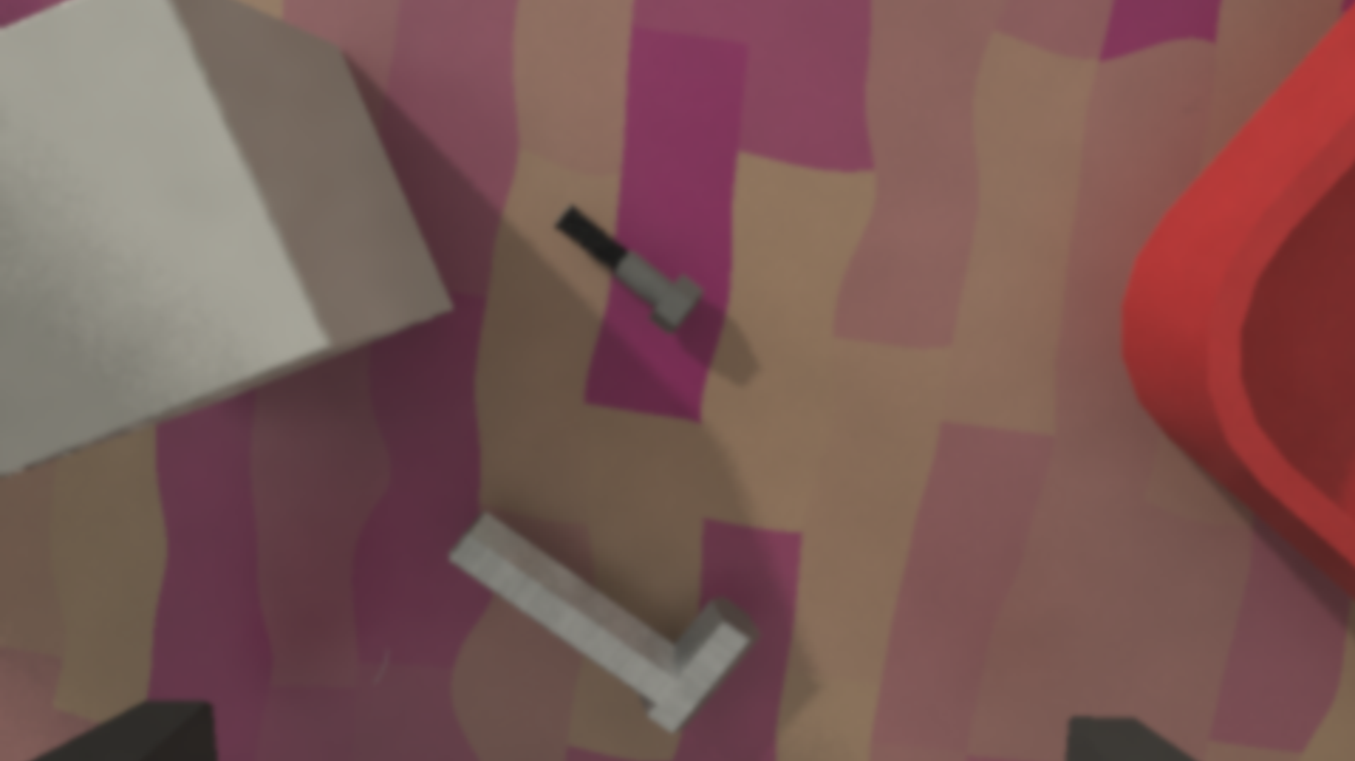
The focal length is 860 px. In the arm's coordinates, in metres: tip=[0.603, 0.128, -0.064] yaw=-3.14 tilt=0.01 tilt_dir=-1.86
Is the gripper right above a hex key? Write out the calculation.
Hex key: at (609, 626)
Where the gripper would land: (649, 696)
Offset right in the image: about -0.005 m
Offset up in the image: about 0.014 m
Image right, in the arm's axes = (cos(yaw), sin(yaw)) = (cos(-3.14), sin(-3.14)) = (-1.000, -0.002)
Image up, in the arm's axes = (-sin(yaw), cos(yaw)) = (0.002, -1.000)
Move = offset right * image right + offset up * image up = -0.005 * (-1.000, -0.002) + 0.014 * (0.002, -1.000) = (0.005, -0.014) m
Goal = tip + move = (0.603, 0.128) + (0.005, -0.014) = (0.608, 0.114) m
Distance to move = sqrt(0.005^2 + (-0.014)^2) = 0.015 m
Lined up (within 0.02 m)? 0.015 < 0.02, so yes
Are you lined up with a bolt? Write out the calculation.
Bolt: at (632, 270)
Where the gripper would land: (649, 696)
Offset right in the image: about -0.003 m
Offset up in the image: about 0.060 m
Image right, in the arm's axes = (cos(yaw), sin(yaw)) = (cos(-3.14), sin(-3.14)) = (-1.000, -0.002)
Image up, in the arm's axes = (-sin(yaw), cos(yaw)) = (0.002, -1.000)
Move = offset right * image right + offset up * image up = -0.003 * (-1.000, -0.002) + 0.060 * (0.002, -1.000) = (0.003, -0.060) m
Goal = tip + move = (0.603, 0.128) + (0.003, -0.060) = (0.606, 0.068) m
Distance to move = sqrt(0.003^2 + (-0.060)^2) = 0.060 m
Lined up (within 0.02 m)? 0.060 >= 0.02, so no
